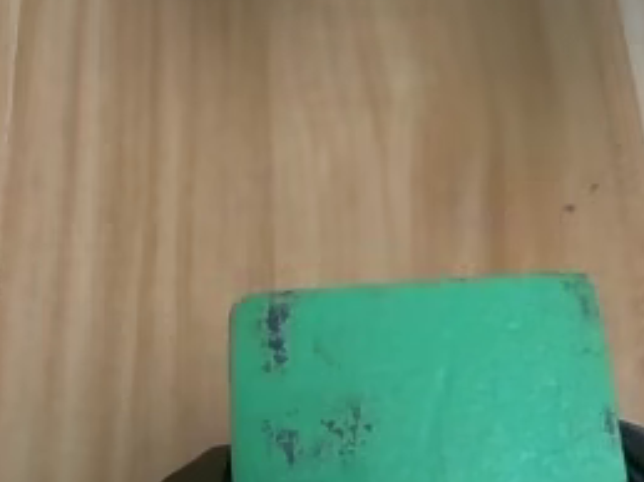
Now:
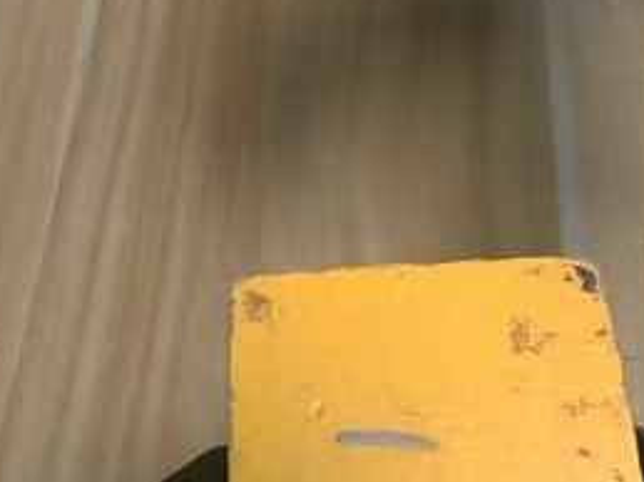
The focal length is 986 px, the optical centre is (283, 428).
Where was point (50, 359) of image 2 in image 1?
[36, 256]
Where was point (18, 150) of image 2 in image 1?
out of view
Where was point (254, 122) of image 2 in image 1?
out of view
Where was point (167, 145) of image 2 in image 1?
out of view
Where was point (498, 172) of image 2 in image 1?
out of view
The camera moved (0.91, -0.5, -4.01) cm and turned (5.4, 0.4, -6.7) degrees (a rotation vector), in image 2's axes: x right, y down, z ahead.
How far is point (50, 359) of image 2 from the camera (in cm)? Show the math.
Match in image 1: (36, 256)
Lens distortion: small
Corrected for the turn = (36, 256) rotated by (-5.4, -0.4, 6.7) degrees = (48, 322)
Parallax in y = 322 - 359 = -37 px
Pixels from centre = 322 - 428 = -106 px
Depth = (focal length * move down - pixels from centre * move ahead) / parallax = (986 * (-0.5) - (-106) * (-4.01)) / (-37) = (-493 - 425.06) / (-37) = -918.06 / (-37) = 24.8 cm
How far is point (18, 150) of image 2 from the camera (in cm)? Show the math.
Match in image 1: out of view, so can't triangulate
Estimated depth ≈ 28.1 cm
